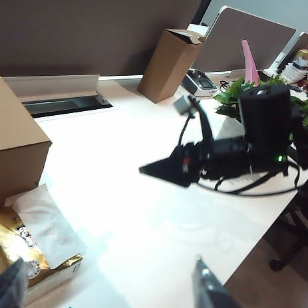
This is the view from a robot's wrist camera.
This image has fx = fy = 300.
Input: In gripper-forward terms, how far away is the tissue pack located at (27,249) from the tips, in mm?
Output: 235 mm forward.
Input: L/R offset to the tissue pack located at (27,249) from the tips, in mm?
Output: 147 mm left.
